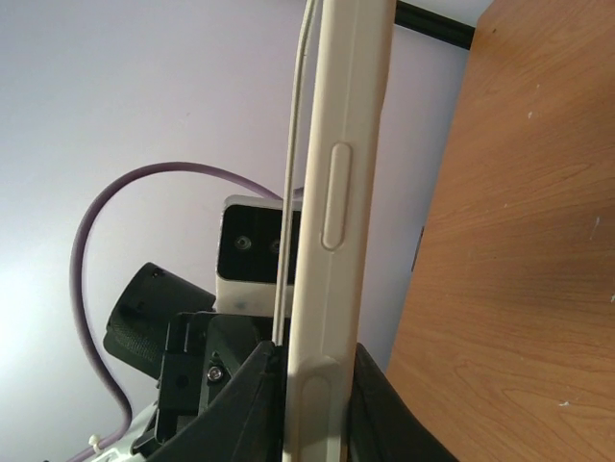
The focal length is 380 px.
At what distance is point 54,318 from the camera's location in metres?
0.639

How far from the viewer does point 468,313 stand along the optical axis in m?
0.421

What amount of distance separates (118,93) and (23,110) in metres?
0.164

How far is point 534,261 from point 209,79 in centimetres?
61.1

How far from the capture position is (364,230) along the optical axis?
0.218ft

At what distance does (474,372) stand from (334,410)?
14.47 inches

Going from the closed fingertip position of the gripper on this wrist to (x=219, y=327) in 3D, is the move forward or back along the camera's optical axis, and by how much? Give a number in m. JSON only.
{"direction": "forward", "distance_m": 0.070}

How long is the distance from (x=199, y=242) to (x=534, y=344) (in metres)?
0.531

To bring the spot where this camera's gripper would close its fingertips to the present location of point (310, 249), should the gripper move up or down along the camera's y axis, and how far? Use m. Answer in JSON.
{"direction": "up", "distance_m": 0.029}

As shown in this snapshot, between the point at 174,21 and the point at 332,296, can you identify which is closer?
the point at 332,296

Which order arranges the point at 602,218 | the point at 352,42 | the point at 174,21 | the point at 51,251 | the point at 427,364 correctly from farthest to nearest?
1. the point at 174,21
2. the point at 51,251
3. the point at 427,364
4. the point at 602,218
5. the point at 352,42

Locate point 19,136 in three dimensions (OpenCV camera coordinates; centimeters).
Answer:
(-50.5, -16.3, 65.3)

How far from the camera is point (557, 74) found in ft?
1.284

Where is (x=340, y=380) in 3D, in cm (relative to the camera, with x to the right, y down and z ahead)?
(0.6, 2.7, 6.7)

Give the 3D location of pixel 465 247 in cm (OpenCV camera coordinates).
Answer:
(19.9, 2.3, 47.0)

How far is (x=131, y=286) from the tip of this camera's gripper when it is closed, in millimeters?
195

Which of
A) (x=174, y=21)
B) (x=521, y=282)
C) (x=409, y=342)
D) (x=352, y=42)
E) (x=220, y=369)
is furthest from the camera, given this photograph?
(x=174, y=21)

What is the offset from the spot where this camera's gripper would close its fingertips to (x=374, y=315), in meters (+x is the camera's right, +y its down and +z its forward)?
(0.121, 0.125, 0.594)

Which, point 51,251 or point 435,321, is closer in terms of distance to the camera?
point 435,321

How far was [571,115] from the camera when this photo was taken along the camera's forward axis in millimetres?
352

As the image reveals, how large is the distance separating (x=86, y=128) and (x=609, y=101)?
29.28 inches

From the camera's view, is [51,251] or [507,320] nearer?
[507,320]

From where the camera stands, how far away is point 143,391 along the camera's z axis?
0.642 meters

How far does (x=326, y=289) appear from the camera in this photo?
6.6cm

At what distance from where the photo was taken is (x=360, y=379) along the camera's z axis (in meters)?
0.074

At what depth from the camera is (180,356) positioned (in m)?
0.189
